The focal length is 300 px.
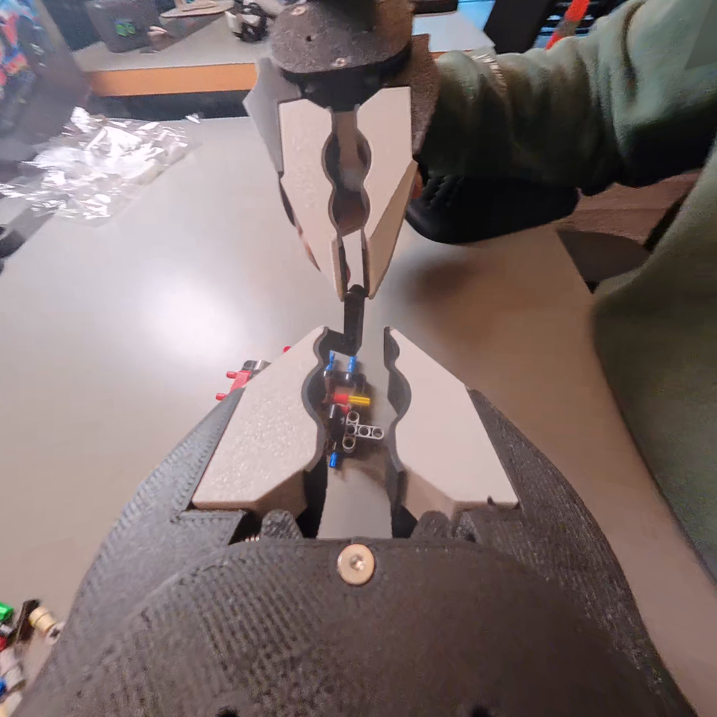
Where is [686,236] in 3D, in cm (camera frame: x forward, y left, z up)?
(17.2, -18.8, 7.0)

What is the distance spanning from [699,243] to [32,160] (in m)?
0.71

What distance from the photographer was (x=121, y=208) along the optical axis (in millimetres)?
364

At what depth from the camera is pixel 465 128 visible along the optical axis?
243 millimetres

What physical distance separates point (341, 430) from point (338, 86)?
18.4 cm

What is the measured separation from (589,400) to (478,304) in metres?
0.10

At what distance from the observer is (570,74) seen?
9.75 inches

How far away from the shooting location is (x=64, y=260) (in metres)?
0.31

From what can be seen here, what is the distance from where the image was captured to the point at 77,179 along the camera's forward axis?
0.38 metres

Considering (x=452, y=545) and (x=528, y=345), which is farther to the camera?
(x=528, y=345)

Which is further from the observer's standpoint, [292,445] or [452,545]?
[292,445]

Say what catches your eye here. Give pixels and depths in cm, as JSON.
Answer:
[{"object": "worktop", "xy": [162, 295], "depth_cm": 27.5}, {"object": "green sleeve", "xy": [562, 116], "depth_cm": 25.7}, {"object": "black beam", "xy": [354, 317], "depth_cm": 13.8}]

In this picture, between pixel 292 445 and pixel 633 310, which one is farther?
pixel 633 310

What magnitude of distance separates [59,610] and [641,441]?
0.32 meters

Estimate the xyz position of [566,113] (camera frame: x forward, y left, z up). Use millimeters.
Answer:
(257, -178, 209)

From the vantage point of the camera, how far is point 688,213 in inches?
6.90

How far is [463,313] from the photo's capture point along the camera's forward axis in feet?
0.81

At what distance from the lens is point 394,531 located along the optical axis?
161 mm
